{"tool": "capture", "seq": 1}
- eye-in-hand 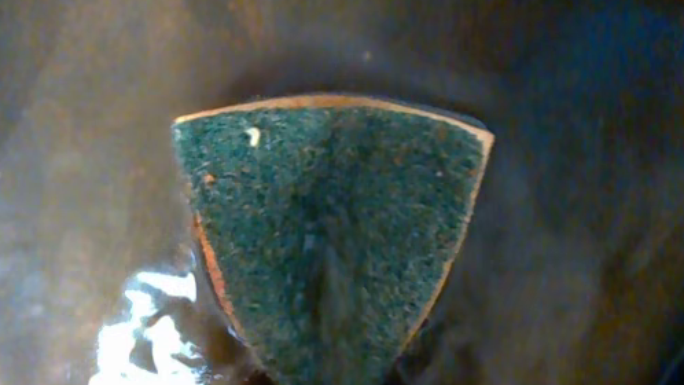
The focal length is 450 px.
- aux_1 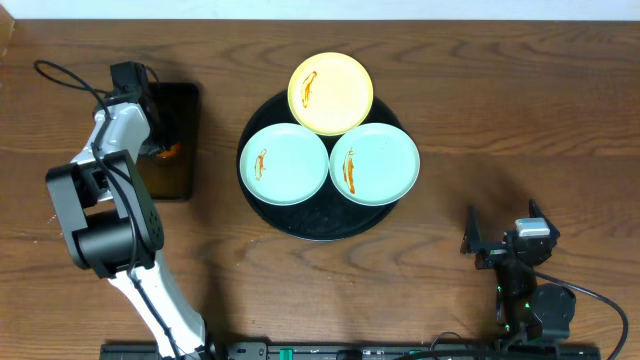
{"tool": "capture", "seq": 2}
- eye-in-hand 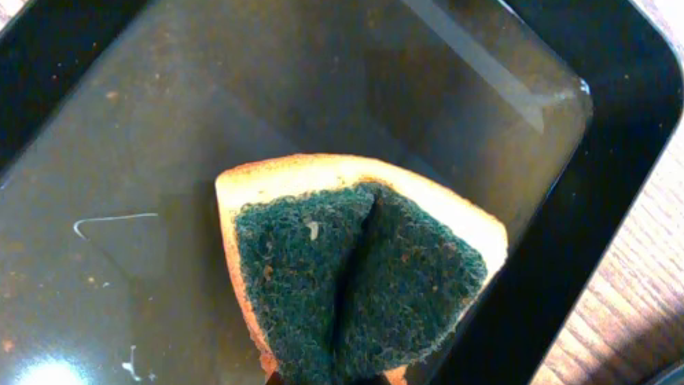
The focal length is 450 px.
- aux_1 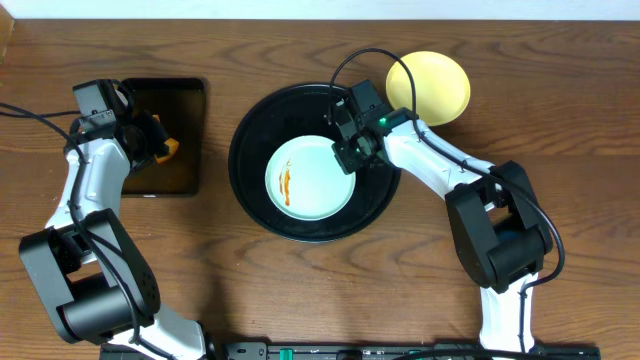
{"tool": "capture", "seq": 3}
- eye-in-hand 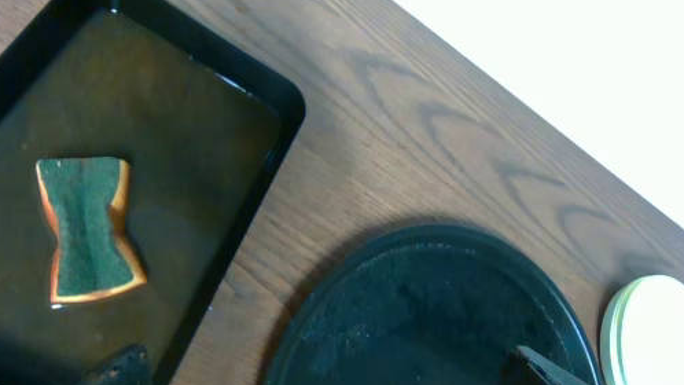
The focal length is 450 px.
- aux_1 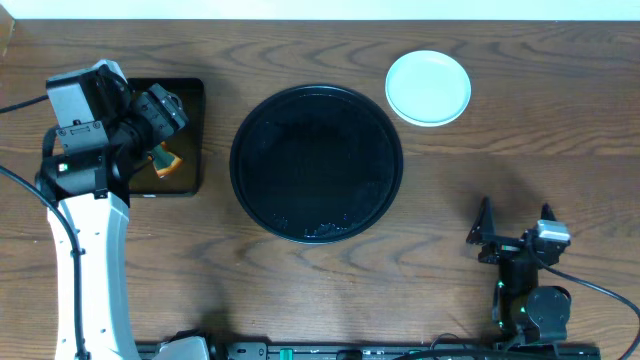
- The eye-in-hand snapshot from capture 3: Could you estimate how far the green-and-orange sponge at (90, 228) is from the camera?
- Maybe 0.274 m.
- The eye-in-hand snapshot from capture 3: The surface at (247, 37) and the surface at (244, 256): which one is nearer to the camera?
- Going with the surface at (244, 256).
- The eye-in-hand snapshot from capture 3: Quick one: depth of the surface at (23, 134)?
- About 0.297 m from the camera.
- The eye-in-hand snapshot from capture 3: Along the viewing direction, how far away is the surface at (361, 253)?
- Maybe 0.380 m.
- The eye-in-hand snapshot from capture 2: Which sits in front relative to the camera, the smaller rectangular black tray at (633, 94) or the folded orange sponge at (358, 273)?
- The nearer one is the folded orange sponge.
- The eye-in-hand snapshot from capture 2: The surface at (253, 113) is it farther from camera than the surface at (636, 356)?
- No.
